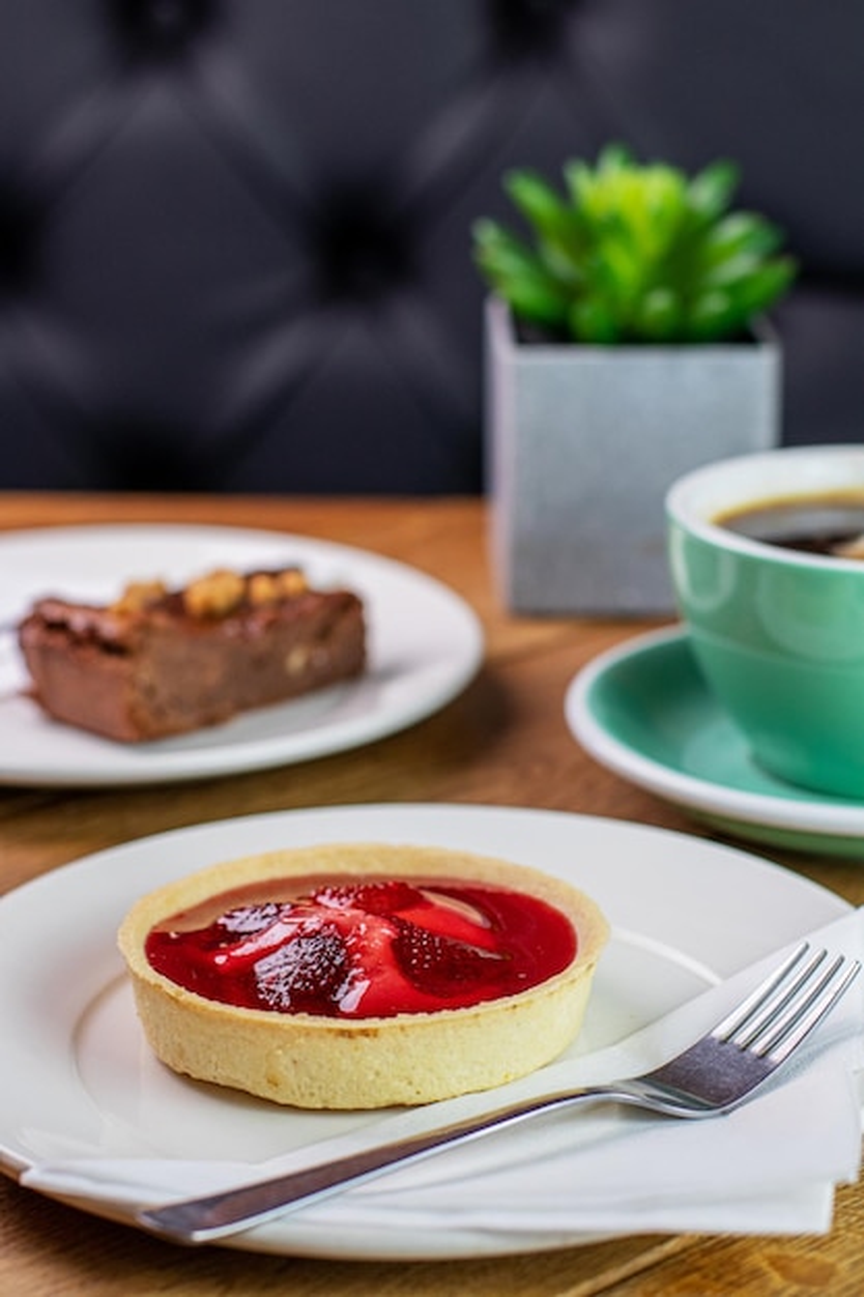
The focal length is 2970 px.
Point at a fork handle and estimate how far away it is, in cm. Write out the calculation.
Position in the image: (332, 1177)
Endpoints: (146, 1227), (614, 1094)
Size in the image = √((614 − 146)² + (1227 − 1094)²) = 487 px
Actual size ≈ 9.2 cm
Distance = focal length × actual size ÷ size in the image = 2970 × 9.2 ÷ 487 = 56.1 cm
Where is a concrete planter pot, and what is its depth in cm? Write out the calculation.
Position in the image: (610, 456)
Endpoints: (498, 581), (759, 336)
Size in the image = √((759 − 498)² + (581 − 336)²) = 358 px
Actual size ≈ 12.1 cm
Distance = focal length × actual size ÷ size in the image = 2970 × 12.1 ÷ 358 = 100.4 cm
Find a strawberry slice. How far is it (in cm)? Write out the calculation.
Position in the image: (444, 962)
Endpoints: (394, 947), (498, 976)
Size in the image = √((498 − 394)² + (976 − 947)²) = 108 px
Actual size ≈ 2.3 cm
Distance = focal length × actual size ÷ size in the image = 2970 × 2.3 ÷ 108 = 63.2 cm
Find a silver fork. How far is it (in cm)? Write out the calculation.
Position in the image: (659, 1092)
Endpoints: (162, 1235), (858, 968)
Size in the image = √((858 − 162)² + (1235 − 968)²) = 745 px
Actual size ≈ 15.4 cm
Distance = focal length × actual size ÷ size in the image = 2970 × 15.4 ÷ 745 = 61.4 cm
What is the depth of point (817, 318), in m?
1.34
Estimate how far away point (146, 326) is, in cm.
136.7
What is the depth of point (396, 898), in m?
0.66
